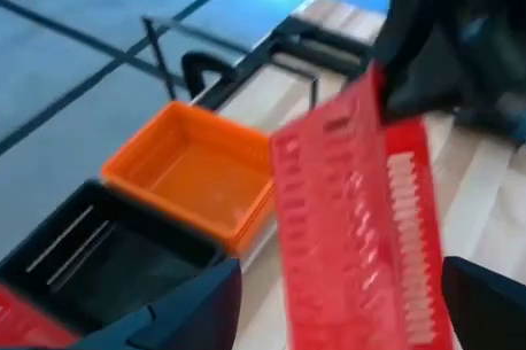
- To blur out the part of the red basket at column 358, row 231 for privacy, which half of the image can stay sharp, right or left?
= left
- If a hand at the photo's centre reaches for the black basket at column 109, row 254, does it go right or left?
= left
